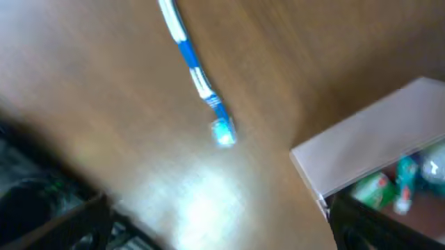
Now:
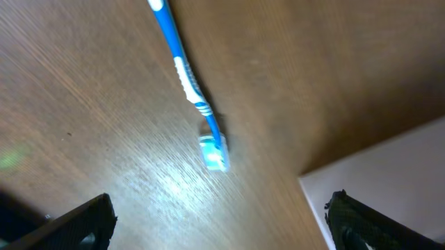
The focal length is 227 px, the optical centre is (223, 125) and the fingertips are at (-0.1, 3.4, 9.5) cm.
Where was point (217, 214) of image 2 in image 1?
[233, 183]
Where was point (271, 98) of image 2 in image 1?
[259, 89]
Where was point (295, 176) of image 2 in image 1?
[288, 147]
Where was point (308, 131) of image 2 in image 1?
[289, 111]
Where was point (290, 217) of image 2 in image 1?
[289, 184]
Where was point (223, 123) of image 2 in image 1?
[229, 109]
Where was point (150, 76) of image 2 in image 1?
[179, 82]
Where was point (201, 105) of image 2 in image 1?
[214, 97]
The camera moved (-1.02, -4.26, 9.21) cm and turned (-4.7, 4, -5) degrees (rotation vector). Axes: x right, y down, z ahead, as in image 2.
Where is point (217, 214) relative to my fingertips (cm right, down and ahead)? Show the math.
Same point in image 1: (233, 183)
Lens distortion: small
Without the rotation = (233, 183) rotated by (4.7, -4, 5) degrees = (213, 163)
Parallax in y = 163 - 214 = -51 px
Pixels from centre = 163 - 125 = 38 px
Depth = (focal length * move down - pixels from centre * move ahead) / parallax = (227 * (-4.26) - 38 * 9.21) / (-51) = (-967.02 - 349.98) / (-51) = -1317 / (-51) = 25.8 cm
Right of the camera = (x - centre x) * depth / focal length = (217 - 223) * 25.8 / 227 = -0.7 cm
Down from the camera = (y - centre y) * depth / focal length = (214 - 125) * 25.8 / 227 = 10.1 cm
Offset = (right, down, depth) - fingertips = (-0.7, 10.1, 25.8) - (-0.1, 3.4, 9.5) = (-0.6, 6.7, 16.3) cm
Is that point where the fingertips would close? no
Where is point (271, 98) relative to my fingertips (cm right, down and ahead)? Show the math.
Same point in image 1: (259, 89)
Lens distortion: small
Without the rotation = (259, 89) rotated by (4.7, -4, 5) degrees = (247, 73)
Parallax in y = 73 - 98 = -25 px
Pixels from centre = 73 - 125 = -52 px
Depth = (focal length * move down - pixels from centre * move ahead) / parallax = (227 * (-4.26) - (-52) * 9.21) / (-25) = (-967.02 - (-478.92)) / (-25) = -488.1 / (-25) = 19.5 cm
Right of the camera = (x - centre x) * depth / focal length = (271 - 223) * 19.5 / 227 = 4.1 cm
Down from the camera = (y - centre y) * depth / focal length = (98 - 125) * 19.5 / 227 = -2.3 cm
Offset = (right, down, depth) - fingertips = (4.1, -2.3, 19.5) - (-0.1, 3.4, 9.5) = (4.2, -5.7, 10.0) cm
Is that point where the fingertips would close? no
